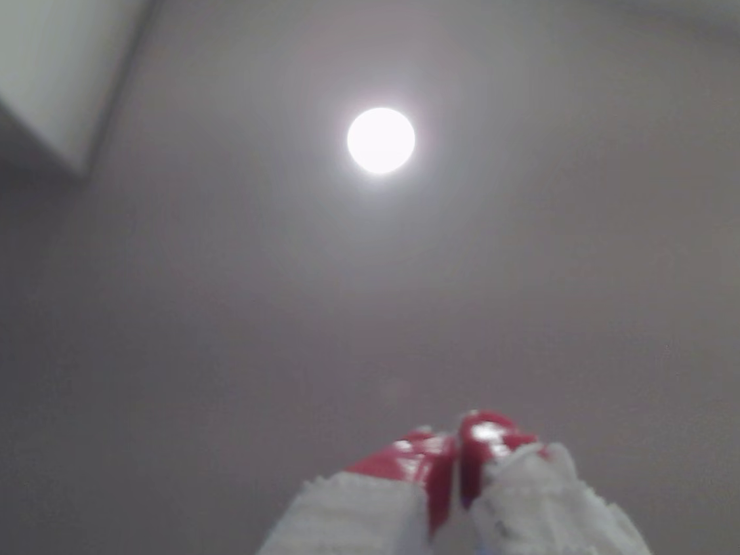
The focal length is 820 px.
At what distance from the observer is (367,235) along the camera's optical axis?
762 millimetres

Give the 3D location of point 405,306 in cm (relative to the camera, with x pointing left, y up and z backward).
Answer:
(-3.3, -2.7, -75.1)

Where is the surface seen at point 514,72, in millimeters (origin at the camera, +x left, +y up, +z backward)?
(-145, 208, -789)

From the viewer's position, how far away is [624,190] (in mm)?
769

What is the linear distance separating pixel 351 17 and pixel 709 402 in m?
0.53

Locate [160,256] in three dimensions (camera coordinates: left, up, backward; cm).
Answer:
(20.2, 2.0, -76.0)

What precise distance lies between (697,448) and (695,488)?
0.04 meters

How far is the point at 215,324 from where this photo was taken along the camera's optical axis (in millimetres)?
749

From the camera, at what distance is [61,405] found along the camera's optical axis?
737mm

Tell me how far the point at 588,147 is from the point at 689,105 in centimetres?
13.3

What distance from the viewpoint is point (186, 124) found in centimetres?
78.1

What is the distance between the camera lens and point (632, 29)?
79.9cm

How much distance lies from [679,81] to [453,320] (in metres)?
0.36

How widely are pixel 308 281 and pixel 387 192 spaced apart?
11.3 cm

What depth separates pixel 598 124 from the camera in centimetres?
78.0

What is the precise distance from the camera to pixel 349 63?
0.79m

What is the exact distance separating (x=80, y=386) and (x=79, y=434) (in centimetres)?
4.8

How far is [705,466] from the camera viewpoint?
0.72 metres
